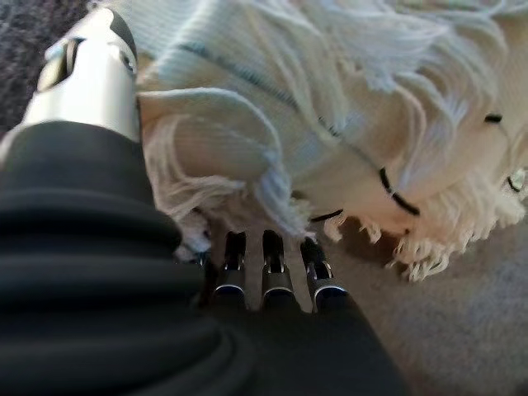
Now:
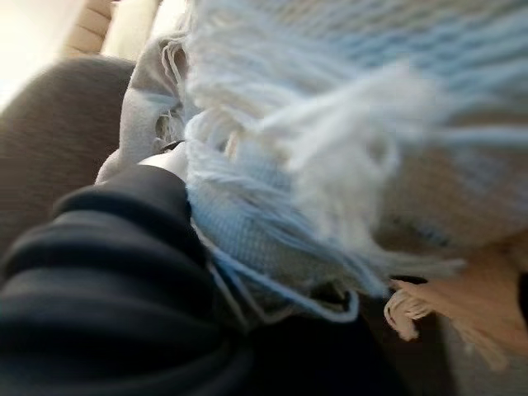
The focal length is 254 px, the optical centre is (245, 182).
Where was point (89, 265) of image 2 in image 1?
moved
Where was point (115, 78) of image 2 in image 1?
out of view
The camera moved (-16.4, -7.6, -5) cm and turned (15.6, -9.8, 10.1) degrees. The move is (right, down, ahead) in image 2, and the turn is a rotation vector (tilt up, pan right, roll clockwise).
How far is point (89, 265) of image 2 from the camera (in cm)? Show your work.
Match in image 1: it moved, so can't triangulate
Depth: about 4.9 cm
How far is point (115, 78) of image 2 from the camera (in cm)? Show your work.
Match in image 1: out of view, so can't triangulate
Depth: about 35.0 cm
